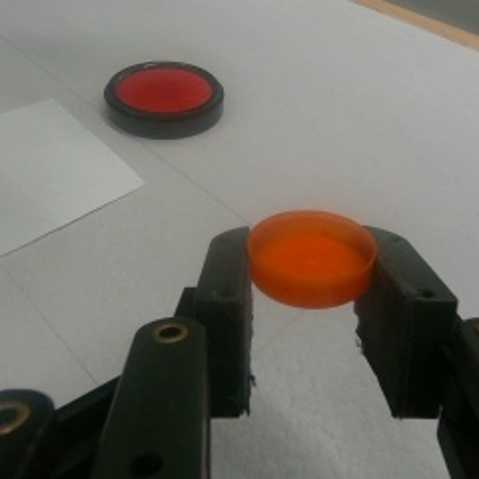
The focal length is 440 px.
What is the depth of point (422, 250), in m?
0.200
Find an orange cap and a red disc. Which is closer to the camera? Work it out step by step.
Orange cap: at (300, 282), depth ≈ 7.8 cm
Red disc: at (162, 88), depth ≈ 25.6 cm
Comparison: 7.8 < 25.6
Answer: orange cap
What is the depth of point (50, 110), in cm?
25.0
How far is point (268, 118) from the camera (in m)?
0.266
